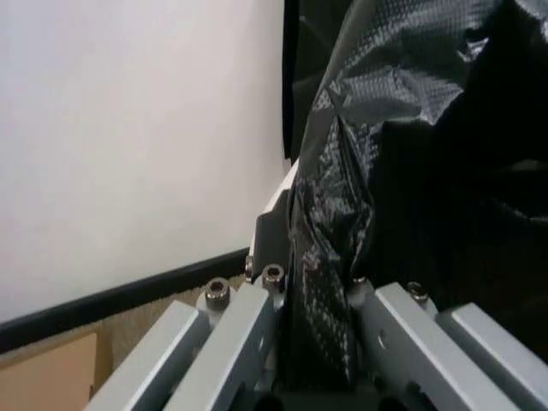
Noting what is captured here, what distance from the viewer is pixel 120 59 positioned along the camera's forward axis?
0.331 metres

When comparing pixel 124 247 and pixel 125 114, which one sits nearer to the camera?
pixel 125 114

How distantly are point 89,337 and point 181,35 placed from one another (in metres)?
0.381

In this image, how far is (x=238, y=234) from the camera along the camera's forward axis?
0.544 metres

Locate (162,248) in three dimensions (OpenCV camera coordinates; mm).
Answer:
(-199, 56, 499)

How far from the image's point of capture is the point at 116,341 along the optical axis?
50.3 cm

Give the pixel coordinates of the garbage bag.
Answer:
[330,257]

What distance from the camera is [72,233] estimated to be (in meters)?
0.424

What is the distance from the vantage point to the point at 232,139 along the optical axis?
0.433 metres

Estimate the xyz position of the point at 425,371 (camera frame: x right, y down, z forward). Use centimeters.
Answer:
(3.6, 2.9, 6.5)

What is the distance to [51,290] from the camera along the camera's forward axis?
467mm

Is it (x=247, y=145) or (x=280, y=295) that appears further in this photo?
(x=247, y=145)

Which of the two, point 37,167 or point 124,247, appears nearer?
point 37,167

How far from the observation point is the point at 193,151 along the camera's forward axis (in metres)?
0.422

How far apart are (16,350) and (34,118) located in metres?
0.346

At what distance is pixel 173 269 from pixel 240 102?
280 mm

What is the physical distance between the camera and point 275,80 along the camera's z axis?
0.409 metres

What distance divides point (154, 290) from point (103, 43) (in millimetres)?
345
